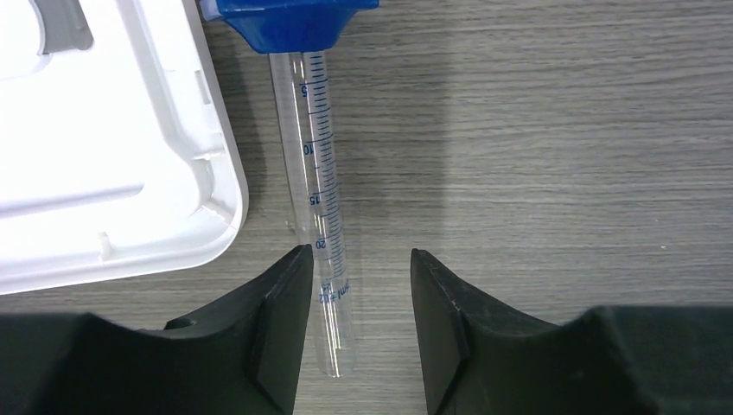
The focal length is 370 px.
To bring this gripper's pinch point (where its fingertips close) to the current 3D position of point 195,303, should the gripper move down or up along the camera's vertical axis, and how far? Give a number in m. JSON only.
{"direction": "down", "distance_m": 0.031}

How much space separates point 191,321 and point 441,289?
0.192 ft

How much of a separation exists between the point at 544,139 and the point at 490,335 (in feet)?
0.410

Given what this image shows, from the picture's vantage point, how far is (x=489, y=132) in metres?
0.158

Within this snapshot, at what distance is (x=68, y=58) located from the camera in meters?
0.146

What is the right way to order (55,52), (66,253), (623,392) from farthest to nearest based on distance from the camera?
(66,253)
(55,52)
(623,392)

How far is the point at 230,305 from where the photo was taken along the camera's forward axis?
0.086 metres

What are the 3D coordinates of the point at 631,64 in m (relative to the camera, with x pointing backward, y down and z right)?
(-0.147, -0.057, 0.106)

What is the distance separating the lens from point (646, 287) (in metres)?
0.182

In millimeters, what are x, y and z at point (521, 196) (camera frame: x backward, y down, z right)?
(-168, -5, 70)

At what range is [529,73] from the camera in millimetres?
149

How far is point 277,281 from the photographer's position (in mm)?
102

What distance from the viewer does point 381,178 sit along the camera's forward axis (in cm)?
16.6

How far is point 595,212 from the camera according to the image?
6.67 inches

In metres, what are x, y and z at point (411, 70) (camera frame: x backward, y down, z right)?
(-0.150, -0.055, 0.018)

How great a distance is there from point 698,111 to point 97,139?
0.826 feet

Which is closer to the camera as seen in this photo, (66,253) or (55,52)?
(55,52)

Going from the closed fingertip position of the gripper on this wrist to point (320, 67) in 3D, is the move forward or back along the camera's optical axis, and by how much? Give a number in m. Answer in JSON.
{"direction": "back", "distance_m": 0.026}

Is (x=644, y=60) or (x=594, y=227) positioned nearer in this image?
(x=644, y=60)

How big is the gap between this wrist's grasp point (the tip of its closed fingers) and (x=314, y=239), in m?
0.019

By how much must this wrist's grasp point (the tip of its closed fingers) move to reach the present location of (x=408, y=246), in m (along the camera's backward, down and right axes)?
(-0.028, 0.000, 0.023)

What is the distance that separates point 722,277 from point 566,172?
99 mm

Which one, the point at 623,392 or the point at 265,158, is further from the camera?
the point at 265,158

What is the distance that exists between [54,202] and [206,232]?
0.237 ft

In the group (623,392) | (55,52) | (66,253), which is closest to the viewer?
(623,392)

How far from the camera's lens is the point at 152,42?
13.7 cm

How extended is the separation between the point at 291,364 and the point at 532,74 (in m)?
0.139
